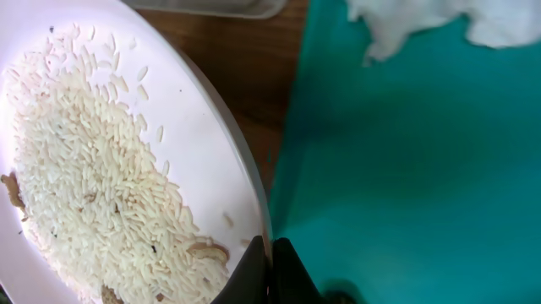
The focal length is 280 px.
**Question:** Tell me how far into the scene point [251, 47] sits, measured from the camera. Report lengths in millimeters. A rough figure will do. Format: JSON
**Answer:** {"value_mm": 227}

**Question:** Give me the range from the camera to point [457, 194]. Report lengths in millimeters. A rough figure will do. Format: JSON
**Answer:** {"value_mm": 182}

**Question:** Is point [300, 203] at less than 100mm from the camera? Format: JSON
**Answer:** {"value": false}

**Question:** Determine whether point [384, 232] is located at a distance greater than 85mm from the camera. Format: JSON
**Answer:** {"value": true}

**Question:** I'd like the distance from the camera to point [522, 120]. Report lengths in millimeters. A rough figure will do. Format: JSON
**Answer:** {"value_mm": 158}

